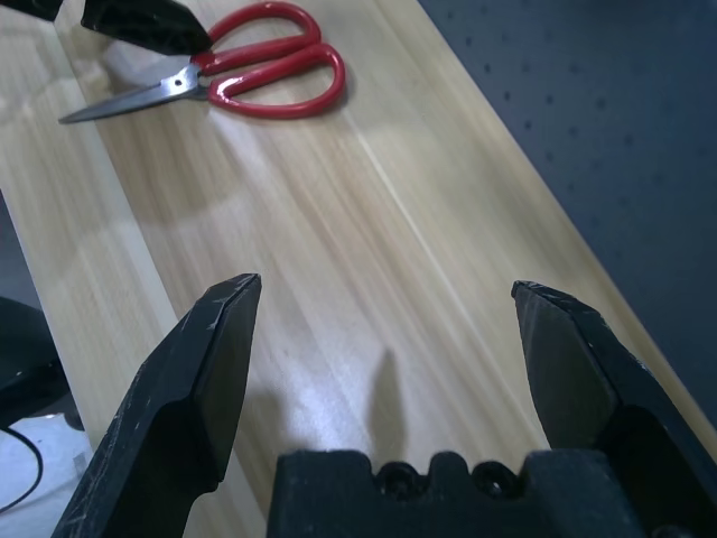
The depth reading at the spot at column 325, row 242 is 24.6 centimetres.
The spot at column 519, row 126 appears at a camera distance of 28.7 centimetres.
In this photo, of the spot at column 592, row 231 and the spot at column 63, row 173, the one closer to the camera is the spot at column 63, row 173.
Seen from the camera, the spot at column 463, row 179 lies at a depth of 27.7 centimetres.
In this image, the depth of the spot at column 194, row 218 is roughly 23.7 centimetres.
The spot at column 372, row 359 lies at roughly 22.6 centimetres from the camera.
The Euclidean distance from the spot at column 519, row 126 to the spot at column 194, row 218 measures 21.0 centimetres.
